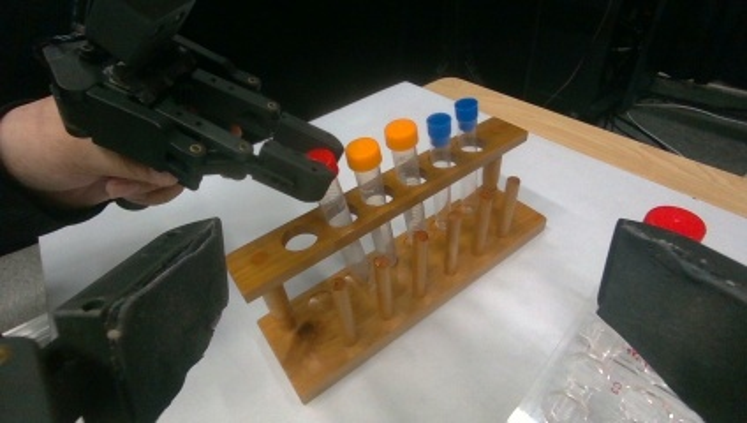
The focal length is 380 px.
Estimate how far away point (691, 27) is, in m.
1.63
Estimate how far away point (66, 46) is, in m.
0.17
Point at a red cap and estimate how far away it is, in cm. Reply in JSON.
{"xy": [670, 217], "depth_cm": 15.9}
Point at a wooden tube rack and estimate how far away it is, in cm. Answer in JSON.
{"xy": [328, 328], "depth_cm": 26.4}
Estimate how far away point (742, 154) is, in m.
1.37
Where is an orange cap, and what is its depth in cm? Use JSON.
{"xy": [362, 152], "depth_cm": 22.4}
